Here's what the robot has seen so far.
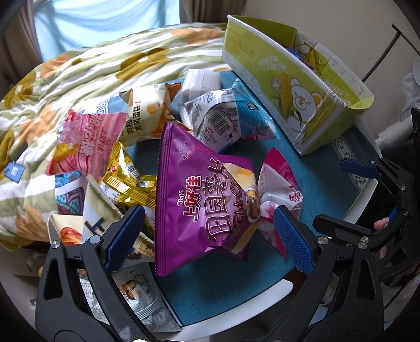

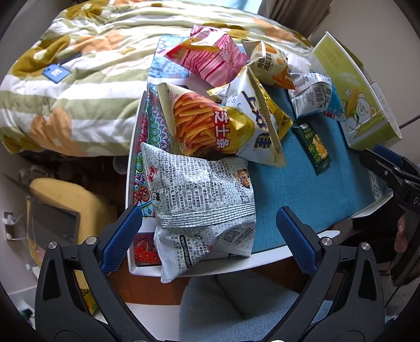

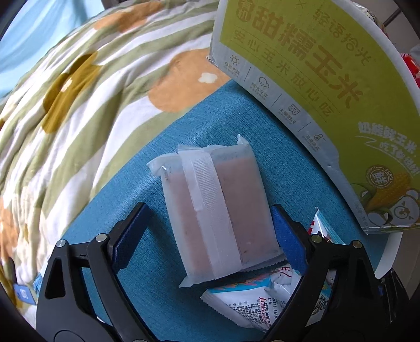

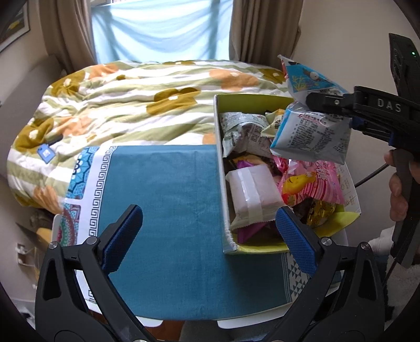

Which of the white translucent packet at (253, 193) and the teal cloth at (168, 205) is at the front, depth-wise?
In this photo, of the white translucent packet at (253, 193) and the teal cloth at (168, 205), the one closer to the camera is the white translucent packet.
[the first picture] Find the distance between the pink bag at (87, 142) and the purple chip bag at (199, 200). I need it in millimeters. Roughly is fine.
In the real scene, the pink bag at (87, 142) and the purple chip bag at (199, 200) are separated by 165mm, point to point.
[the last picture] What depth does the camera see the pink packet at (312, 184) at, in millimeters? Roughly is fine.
Seen from the camera, the pink packet at (312, 184) lies at a depth of 194mm.
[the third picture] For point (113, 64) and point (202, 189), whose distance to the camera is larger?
When point (113, 64) and point (202, 189) are compared by camera distance, the farther is point (113, 64).
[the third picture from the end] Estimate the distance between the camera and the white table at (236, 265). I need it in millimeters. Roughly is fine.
The depth of the white table at (236, 265) is 135mm.
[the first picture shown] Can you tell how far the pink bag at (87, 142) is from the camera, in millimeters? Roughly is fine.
The pink bag at (87, 142) has a depth from the camera of 164mm.
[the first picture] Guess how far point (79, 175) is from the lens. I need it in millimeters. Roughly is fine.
The distance from the camera to point (79, 175) comes out to 197mm.
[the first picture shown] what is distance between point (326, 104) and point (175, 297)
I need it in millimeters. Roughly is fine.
Measured in 3D, the distance from point (326, 104) to point (175, 297) is 309mm.
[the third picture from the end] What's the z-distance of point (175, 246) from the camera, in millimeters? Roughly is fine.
The distance from the camera to point (175, 246) comes out to 106mm.
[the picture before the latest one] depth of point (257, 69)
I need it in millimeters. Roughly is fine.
The distance from the camera to point (257, 69) is 114mm.
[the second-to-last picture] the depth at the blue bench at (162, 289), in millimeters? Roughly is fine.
The depth of the blue bench at (162, 289) is 99mm.
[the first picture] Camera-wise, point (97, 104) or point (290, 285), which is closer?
Looking at point (97, 104) and point (290, 285), the camera sits closer to point (290, 285).
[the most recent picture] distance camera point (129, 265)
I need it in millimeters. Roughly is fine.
Seen from the camera, point (129, 265) lies at a depth of 248mm.
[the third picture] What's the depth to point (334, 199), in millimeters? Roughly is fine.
Relative to the camera, point (334, 199) sits at a depth of 138mm.
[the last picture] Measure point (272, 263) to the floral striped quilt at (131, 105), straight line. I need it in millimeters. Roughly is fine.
Point (272, 263) and the floral striped quilt at (131, 105) are 918mm apart.
